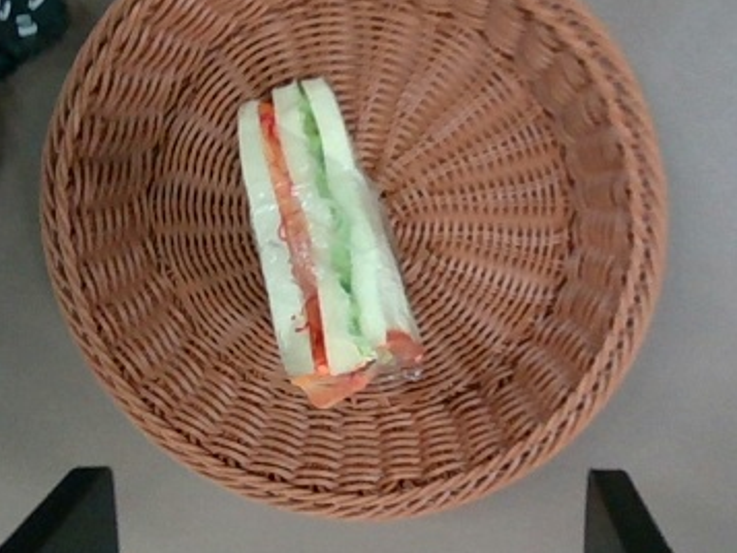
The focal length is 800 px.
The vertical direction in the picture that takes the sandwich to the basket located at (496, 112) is up.
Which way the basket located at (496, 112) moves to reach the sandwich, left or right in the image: left.
